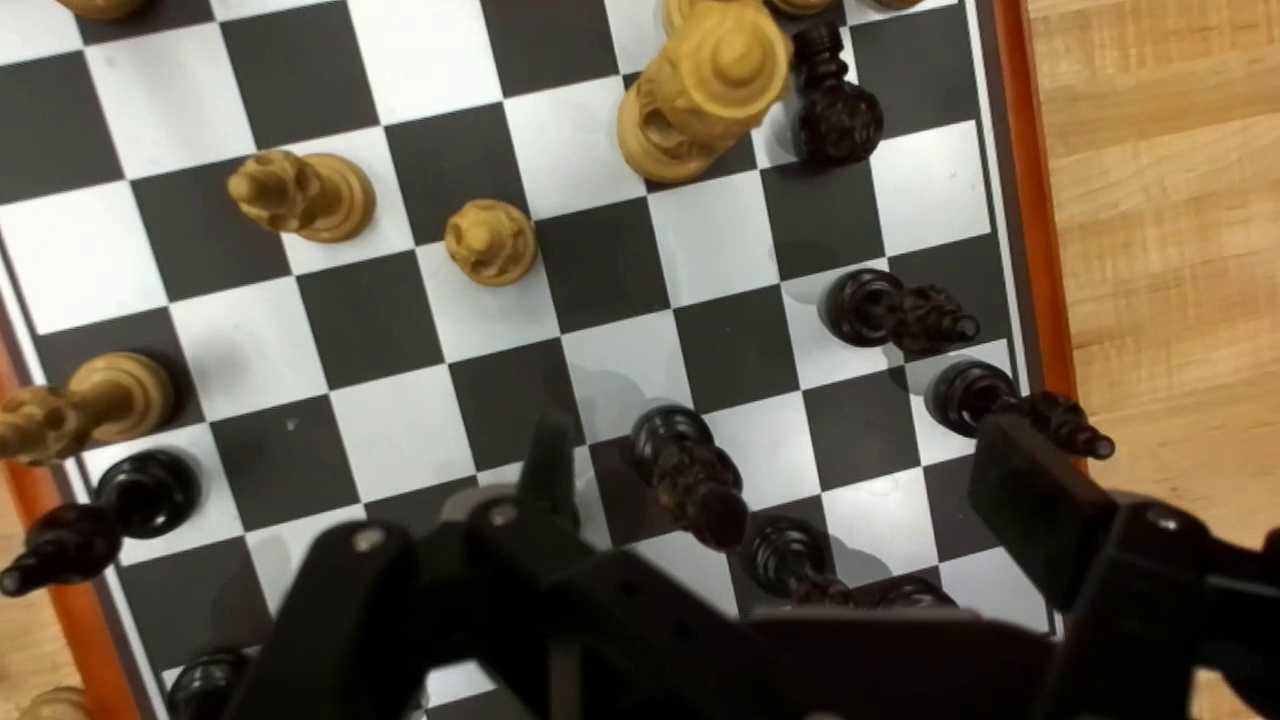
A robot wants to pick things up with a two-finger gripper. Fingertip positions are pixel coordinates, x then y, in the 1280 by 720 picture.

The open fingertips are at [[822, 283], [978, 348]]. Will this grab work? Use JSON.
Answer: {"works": true}

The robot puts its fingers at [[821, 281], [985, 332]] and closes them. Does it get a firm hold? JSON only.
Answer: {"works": true}

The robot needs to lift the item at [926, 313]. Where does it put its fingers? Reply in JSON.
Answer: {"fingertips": [[867, 372], [948, 260]]}

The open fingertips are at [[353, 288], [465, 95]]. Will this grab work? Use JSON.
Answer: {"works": false, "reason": "misses"}

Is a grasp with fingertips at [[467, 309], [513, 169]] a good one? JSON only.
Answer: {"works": true}

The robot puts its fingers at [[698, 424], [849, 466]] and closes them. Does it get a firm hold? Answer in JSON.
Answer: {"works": false, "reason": "slips"}

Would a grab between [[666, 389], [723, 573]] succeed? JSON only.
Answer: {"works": true}

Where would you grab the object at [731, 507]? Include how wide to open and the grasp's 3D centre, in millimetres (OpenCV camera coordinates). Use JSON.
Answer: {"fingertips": [[658, 380], [731, 581]], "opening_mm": 64, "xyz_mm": [16, 35, 211]}

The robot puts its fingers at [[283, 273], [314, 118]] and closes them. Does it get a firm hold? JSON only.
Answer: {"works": true}

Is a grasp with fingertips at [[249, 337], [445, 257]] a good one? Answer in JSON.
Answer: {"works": false, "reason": "misses"}

